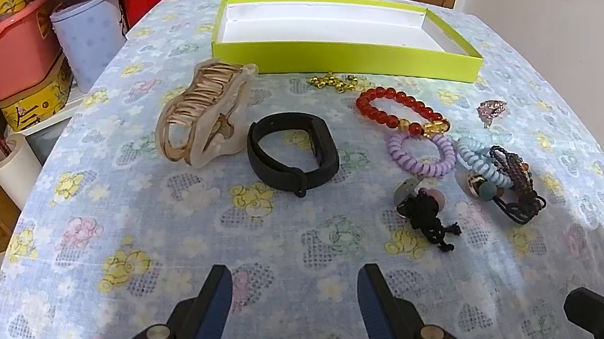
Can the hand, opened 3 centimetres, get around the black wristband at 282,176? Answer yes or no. No.
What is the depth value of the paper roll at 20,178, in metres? The paper roll at 20,178 sits about 0.586 metres away.
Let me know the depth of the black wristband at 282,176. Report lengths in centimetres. The camera is 18.1 centimetres from the black wristband at 282,176.
